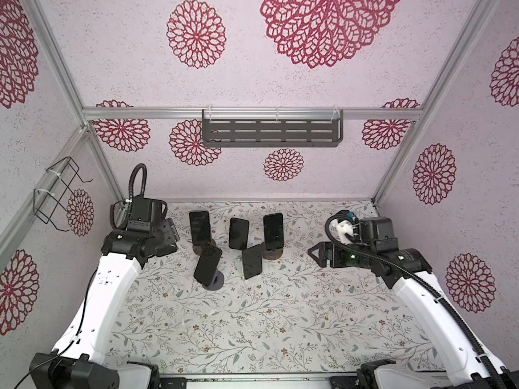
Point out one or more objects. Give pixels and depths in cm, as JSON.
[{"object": "grey round stand front", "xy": [218, 280], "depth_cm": 98.4}]
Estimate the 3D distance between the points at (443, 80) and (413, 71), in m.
0.098
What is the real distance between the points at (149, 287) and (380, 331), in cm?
78.6
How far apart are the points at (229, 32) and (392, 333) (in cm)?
104.3
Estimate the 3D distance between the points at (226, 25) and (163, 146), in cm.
47.5
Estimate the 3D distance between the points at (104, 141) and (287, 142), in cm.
69.5
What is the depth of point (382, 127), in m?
1.017
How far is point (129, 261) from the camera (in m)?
0.489
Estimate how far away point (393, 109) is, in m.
0.957
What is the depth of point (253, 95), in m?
0.917
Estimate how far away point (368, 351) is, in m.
0.830
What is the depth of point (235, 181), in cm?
121.4
